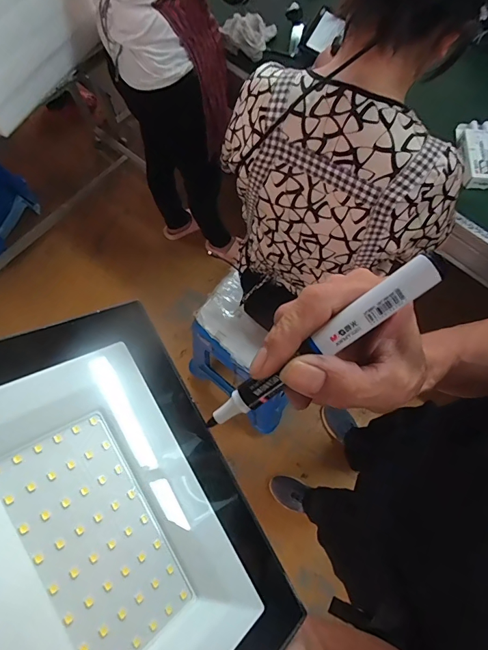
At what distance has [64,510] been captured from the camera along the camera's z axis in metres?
0.162

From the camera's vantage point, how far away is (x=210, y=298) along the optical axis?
105.8cm

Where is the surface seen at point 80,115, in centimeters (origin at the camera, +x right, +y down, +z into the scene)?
(-75.4, -96.5, 182.8)

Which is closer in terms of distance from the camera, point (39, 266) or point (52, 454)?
point (52, 454)

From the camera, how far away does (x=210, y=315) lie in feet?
3.389

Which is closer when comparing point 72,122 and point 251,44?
point 251,44

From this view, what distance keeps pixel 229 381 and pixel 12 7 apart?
1088 mm

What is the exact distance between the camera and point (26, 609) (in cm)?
14.0

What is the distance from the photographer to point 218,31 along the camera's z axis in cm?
103.1

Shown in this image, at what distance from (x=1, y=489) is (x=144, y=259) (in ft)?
5.808

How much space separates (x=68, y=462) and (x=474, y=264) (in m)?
1.030

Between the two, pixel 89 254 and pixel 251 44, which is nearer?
pixel 251 44

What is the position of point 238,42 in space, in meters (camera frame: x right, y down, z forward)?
(-0.013, -0.755, 1.048)

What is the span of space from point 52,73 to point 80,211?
0.764m

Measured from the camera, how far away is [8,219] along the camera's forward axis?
1.779m

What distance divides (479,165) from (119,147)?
1518 mm

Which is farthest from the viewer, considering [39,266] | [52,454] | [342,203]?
[39,266]

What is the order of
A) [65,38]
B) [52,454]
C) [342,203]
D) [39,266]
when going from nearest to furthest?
[52,454] < [342,203] < [65,38] < [39,266]

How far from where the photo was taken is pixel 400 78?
0.552 m

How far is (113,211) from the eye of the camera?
179.9 centimetres

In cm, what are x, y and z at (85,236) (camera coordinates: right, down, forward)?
(-72.4, -40.4, 180.4)

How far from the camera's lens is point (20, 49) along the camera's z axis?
38.16 inches

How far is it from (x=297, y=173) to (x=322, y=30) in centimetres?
82.5
